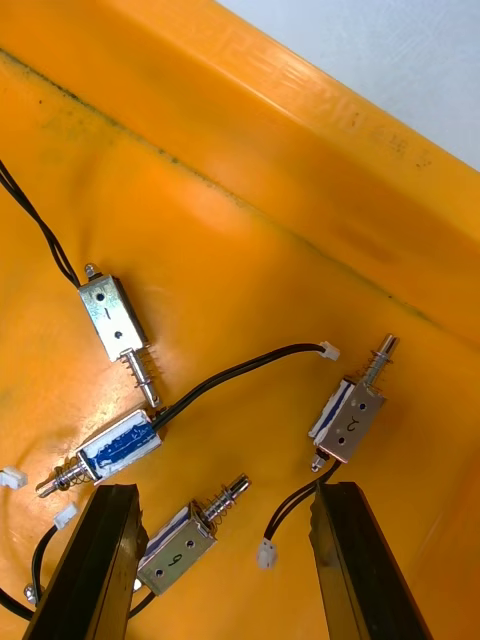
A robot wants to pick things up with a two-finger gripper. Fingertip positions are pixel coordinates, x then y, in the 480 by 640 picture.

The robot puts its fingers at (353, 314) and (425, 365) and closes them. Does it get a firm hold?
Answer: No

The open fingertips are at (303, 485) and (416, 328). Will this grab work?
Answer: No

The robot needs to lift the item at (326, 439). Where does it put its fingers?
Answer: [[314, 374], [388, 424]]

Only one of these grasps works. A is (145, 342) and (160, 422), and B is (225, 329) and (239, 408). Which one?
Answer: B

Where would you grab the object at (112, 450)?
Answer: [[110, 248], [200, 435]]

